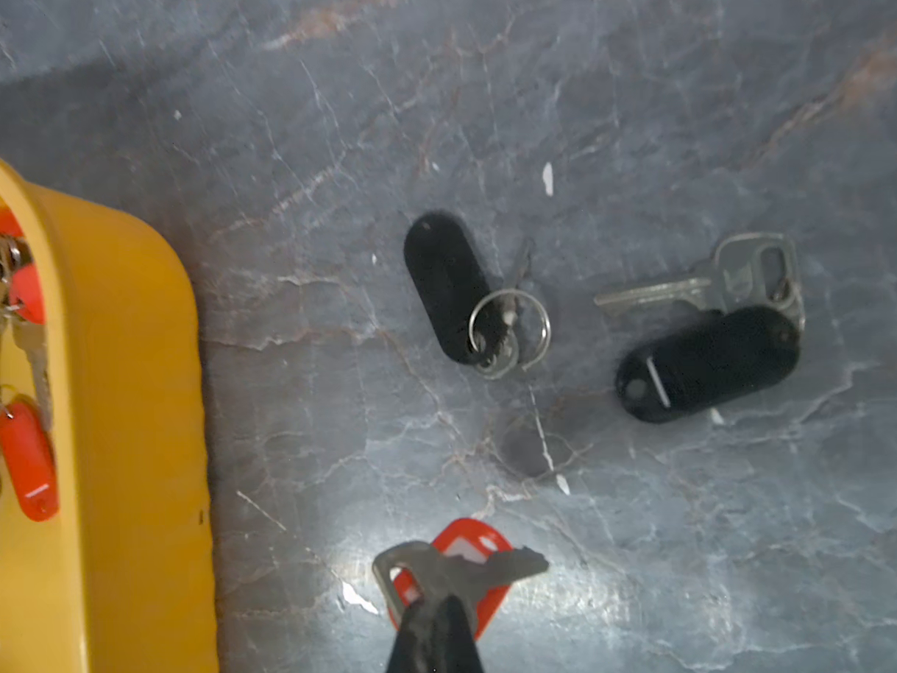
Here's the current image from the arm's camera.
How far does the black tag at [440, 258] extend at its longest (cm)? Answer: 5 cm
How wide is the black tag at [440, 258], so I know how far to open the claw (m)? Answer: 0.02 m
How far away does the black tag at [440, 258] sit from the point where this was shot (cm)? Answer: 16 cm
